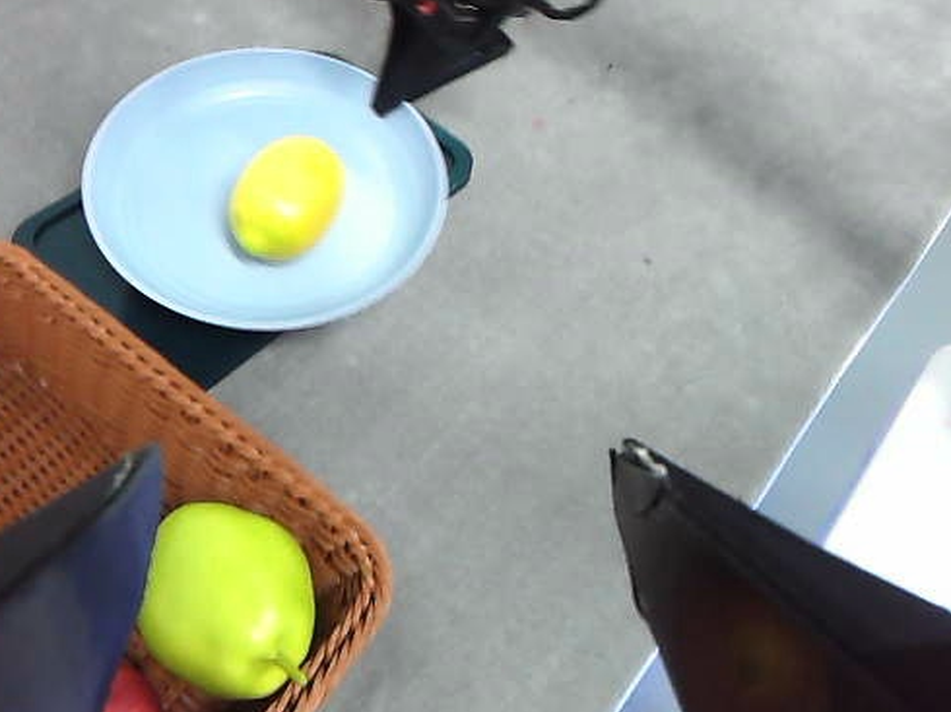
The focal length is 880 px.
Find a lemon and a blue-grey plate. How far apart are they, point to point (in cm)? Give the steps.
Lemon: at (288, 191), depth ~ 51.6 cm
Blue-grey plate: at (171, 148), depth ~ 58.9 cm
Offset across the image ~ 9.4 cm
Depth offset = 58.9 - 51.6 = 7.3 cm
Distance = sqrt(offset across the image**2 + depth offset**2) = sqrt(9.4**2 + 7.3**2) = 11.9 cm
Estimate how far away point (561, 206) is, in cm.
59.1
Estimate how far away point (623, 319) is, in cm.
54.1
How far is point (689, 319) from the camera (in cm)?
54.4
